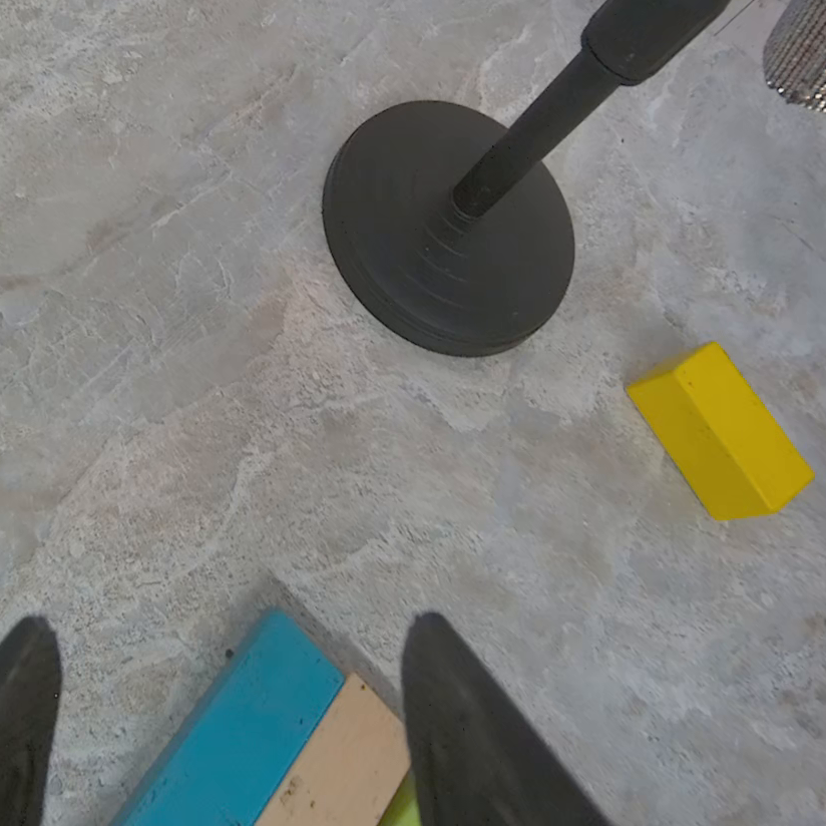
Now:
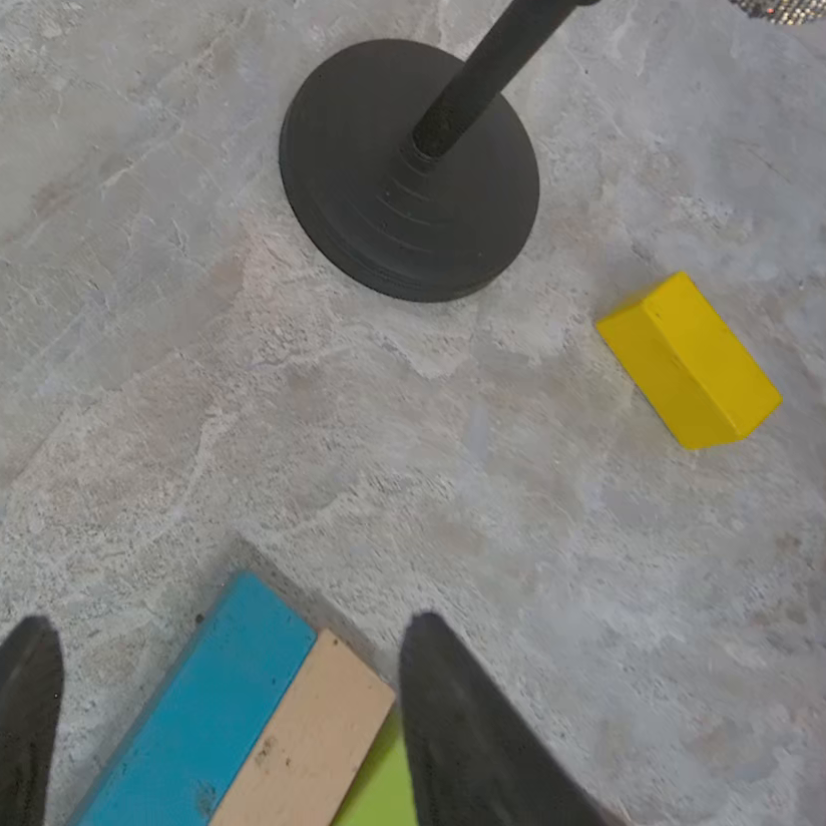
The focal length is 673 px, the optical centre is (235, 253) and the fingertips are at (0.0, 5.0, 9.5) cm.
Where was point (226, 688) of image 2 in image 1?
[253, 724]
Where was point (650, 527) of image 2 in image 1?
[678, 596]
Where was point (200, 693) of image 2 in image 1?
[229, 727]
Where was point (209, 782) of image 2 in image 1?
[234, 817]
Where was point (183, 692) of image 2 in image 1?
[212, 725]
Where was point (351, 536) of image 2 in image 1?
[380, 583]
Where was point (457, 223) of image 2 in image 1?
[494, 281]
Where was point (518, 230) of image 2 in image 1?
[553, 291]
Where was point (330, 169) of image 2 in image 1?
[370, 222]
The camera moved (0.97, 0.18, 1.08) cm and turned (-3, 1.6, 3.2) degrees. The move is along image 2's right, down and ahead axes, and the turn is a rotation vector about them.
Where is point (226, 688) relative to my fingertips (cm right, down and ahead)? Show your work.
In image 1: (253, 724)
Lens distortion: small
Without the rotation = (253, 724) rotated by (3, -1.6, -3.2) degrees = (258, 672)
Disparity in x = 258 - 226 = 32 px
Pixels from centre = 258 - 235 = 23 px
Depth = (focal length · move right - pixels from centre · move ahead) / disparity = (673 · 0.97 - 23 · 1.08) / 32 = (652.81 - 24.84) / 32 = 627.97 / 32 = 19.6 cm
Right of the camera ≈ -0.2 cm
Down from the camera ≈ 11.8 cm
From the fingertips = (right, down, depth) - fingertips = (-0.2, 11.8, 19.6) - (0.0, 5.0, 9.5) = (-0.2, 6.8, 10.1) cm
Would closing now pinch that exact spot? no
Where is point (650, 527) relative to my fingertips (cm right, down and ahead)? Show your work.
In image 1: (678, 596)
Lens distortion: small
Without the rotation = (678, 596) rotated by (3, -1.6, -3.2) degrees = (658, 524)
Disparity in x = 658 - 650 = 8 px, too small to triangulate
Depth by eye ≈ 25.2 cm
Right of the camera ≈ 15.6 cm
Down from the camera ≈ 9.6 cm
From the fingertips = (right, down, depth) - fingertips = (15.6, 9.6, 25.2) - (0.0, 5.0, 9.5) = (15.6, 4.6, 15.7) cm
Would closing now pinch that exact spot? no
